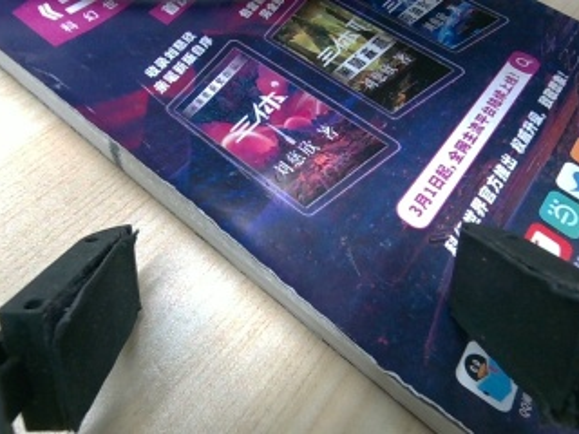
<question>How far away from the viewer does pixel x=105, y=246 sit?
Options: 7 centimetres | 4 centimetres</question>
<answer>7 centimetres</answer>
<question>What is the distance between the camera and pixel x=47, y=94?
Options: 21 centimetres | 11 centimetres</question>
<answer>11 centimetres</answer>
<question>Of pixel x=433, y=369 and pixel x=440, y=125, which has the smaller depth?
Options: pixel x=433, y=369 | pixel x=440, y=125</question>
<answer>pixel x=433, y=369</answer>
